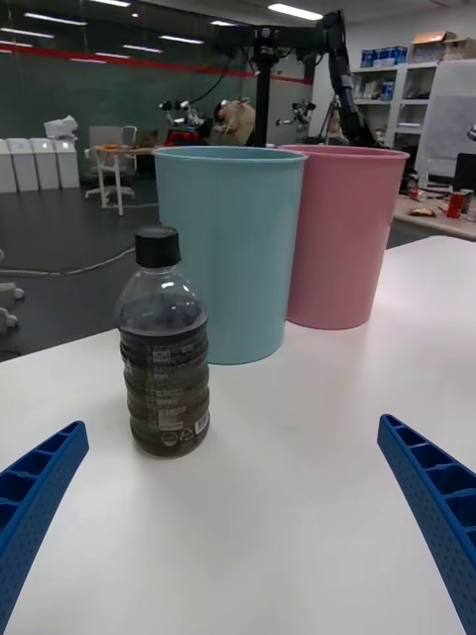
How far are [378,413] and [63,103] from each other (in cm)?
709.8

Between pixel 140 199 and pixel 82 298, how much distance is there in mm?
3187

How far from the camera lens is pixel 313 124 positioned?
7.79 m

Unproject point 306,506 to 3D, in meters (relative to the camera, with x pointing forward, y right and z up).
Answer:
(0.278, 0.051, -0.134)

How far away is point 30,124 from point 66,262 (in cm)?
399.8

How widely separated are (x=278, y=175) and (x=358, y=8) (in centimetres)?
784.4

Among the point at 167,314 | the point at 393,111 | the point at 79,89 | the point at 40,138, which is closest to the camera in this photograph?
the point at 167,314

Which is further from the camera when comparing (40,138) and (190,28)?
(190,28)

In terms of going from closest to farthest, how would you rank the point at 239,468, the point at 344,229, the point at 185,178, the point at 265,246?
1. the point at 239,468
2. the point at 185,178
3. the point at 265,246
4. the point at 344,229

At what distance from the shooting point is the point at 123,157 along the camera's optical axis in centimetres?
523.5

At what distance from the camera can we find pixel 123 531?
0.26 meters

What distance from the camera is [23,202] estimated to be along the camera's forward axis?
5067 mm

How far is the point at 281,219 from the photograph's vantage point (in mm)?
387

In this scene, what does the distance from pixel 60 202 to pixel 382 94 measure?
5.56 metres

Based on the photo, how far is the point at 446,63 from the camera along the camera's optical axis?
5.36 metres

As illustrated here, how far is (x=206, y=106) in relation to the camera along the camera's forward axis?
698.5cm

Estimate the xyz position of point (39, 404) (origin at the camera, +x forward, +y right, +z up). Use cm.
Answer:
(37.8, -19.2, -8.3)

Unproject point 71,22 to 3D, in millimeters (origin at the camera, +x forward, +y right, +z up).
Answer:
(5739, -2442, 4417)

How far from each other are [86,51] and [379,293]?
7.15 meters

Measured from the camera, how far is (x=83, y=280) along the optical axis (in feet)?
9.34

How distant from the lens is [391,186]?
45.6 cm

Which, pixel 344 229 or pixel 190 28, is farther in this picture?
pixel 190 28
